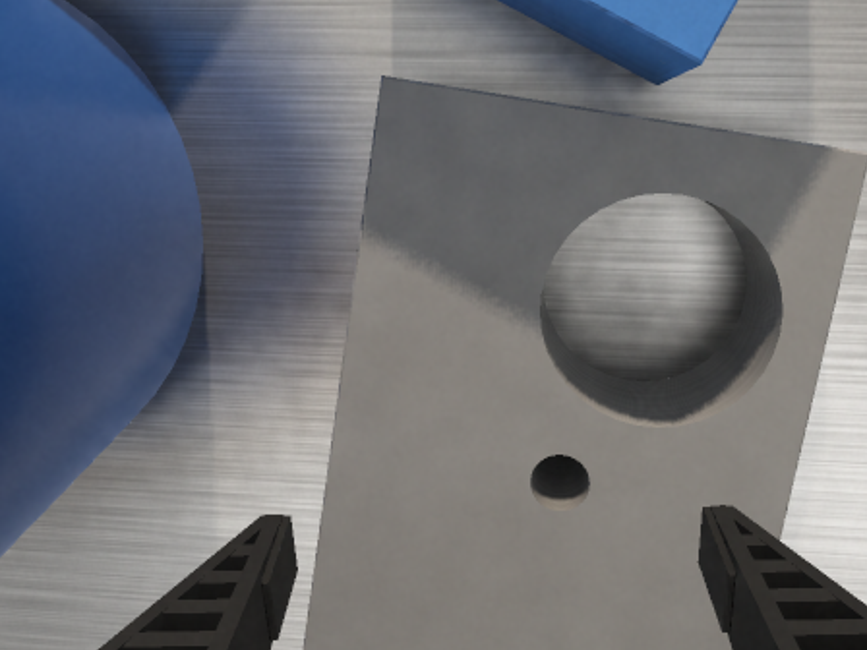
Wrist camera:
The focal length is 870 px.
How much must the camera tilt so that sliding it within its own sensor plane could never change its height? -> around 15 degrees
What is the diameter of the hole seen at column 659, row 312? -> around 44 mm
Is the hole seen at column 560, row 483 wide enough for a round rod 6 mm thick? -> yes
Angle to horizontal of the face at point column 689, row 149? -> around 0 degrees
